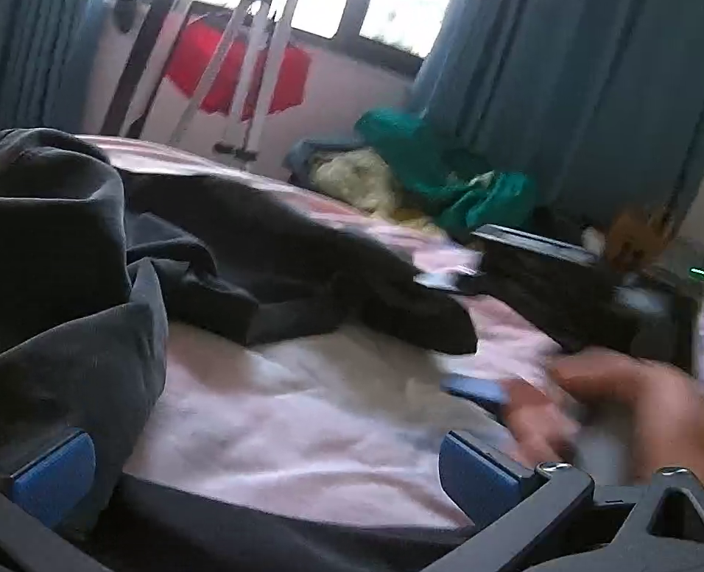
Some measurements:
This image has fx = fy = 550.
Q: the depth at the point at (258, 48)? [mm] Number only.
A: 1332
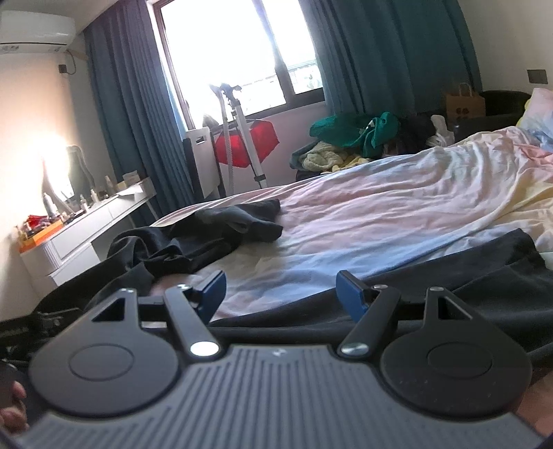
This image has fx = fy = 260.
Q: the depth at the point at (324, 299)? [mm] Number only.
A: 300
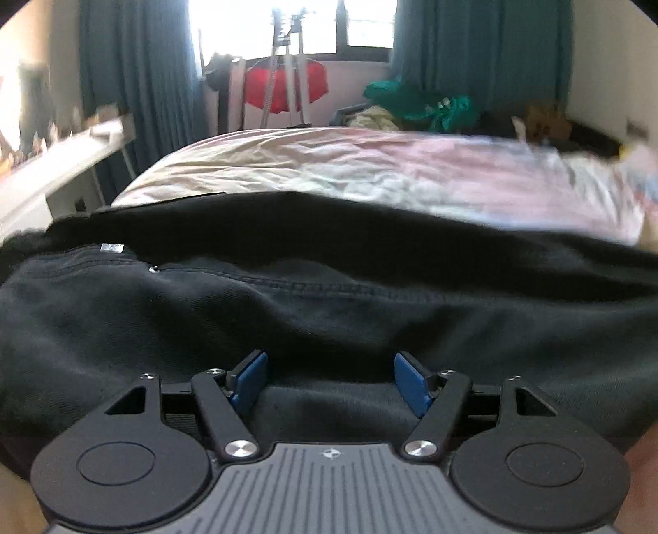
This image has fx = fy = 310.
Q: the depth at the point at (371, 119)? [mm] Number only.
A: 1325
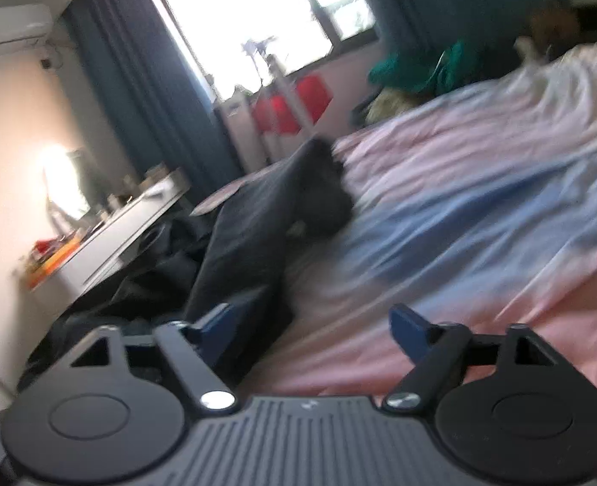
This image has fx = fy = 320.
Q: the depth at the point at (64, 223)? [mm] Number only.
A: 1437
